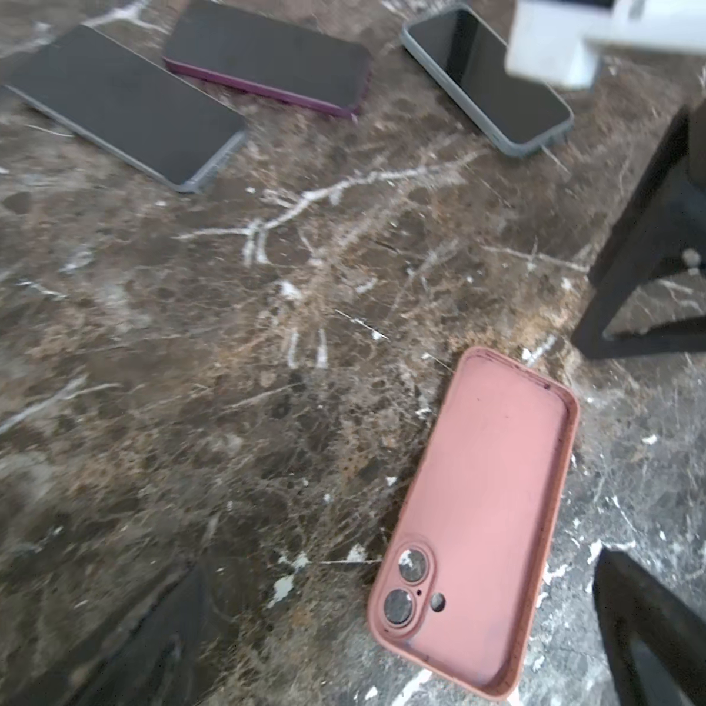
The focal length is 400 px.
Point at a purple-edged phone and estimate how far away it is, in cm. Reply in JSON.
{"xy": [250, 52], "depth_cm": 29.8}
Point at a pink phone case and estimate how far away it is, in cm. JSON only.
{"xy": [474, 528], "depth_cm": 20.4}
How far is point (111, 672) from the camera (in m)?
0.064
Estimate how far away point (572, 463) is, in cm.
22.5
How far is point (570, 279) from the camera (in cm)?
27.1
